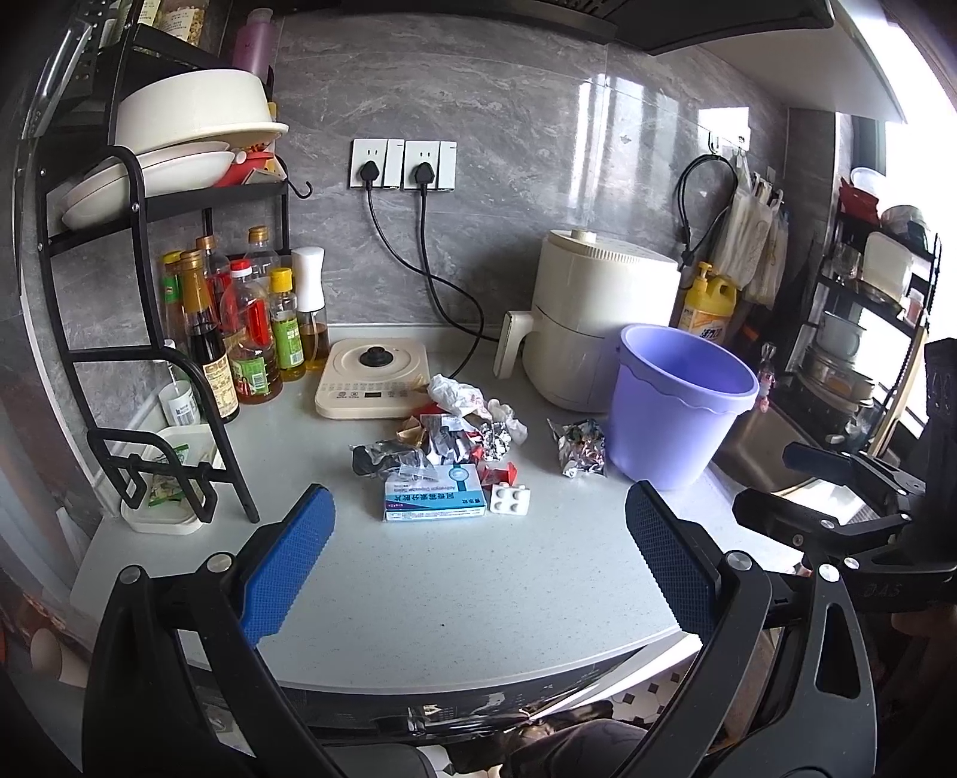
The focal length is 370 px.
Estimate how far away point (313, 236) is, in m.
0.560
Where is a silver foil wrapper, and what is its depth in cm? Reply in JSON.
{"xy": [579, 441], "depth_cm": 43.7}
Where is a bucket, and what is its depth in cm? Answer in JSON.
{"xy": [682, 390], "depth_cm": 33.4}
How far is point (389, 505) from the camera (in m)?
0.350
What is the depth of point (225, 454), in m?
0.271
